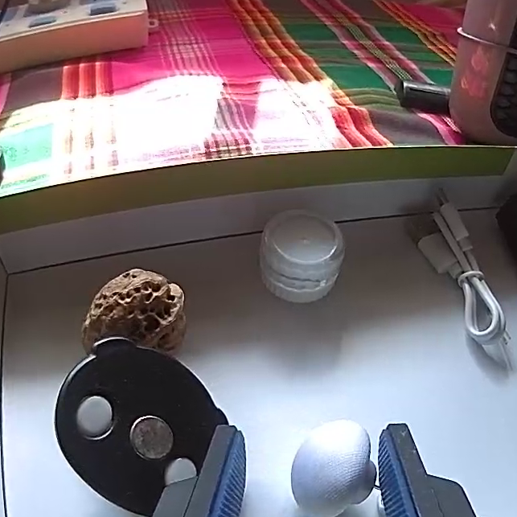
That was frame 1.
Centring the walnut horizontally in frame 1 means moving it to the right.
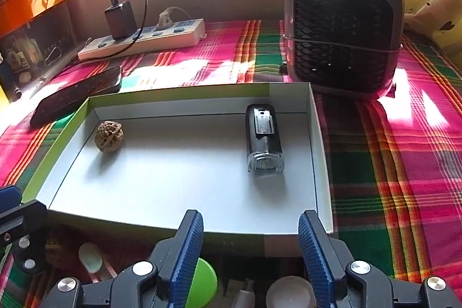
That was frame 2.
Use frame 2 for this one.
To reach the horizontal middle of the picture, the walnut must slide right.
